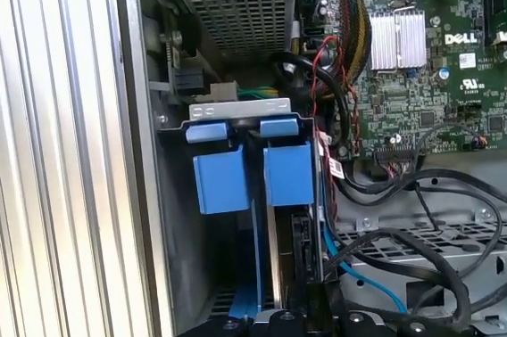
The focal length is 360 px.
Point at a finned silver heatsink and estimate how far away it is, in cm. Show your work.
Pixel: (399, 36)
Edges: (395, 11), (399, 67)
Apparent size = √((399 - 395)² + (67 - 11)²) = 56 px
True size ≈ 4.4 cm
Depth = focal length × true size / apparent size = 360 × 4.4 / 56 = 28.3 cm
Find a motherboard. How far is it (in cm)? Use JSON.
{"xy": [491, 74], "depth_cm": 28.8}
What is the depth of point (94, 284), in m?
0.319
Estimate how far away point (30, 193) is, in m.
0.310
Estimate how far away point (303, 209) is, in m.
0.162
